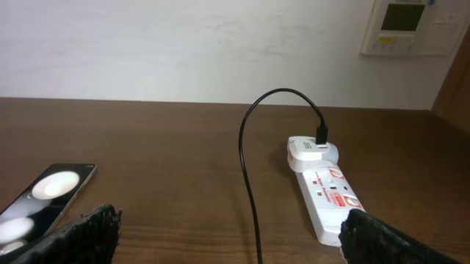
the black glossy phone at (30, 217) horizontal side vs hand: left
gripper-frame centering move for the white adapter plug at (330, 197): 125 millimetres right and 133 millimetres down
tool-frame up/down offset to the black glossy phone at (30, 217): 143 millimetres down
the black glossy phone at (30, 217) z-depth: 287 millimetres
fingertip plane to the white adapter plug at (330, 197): 171 millimetres
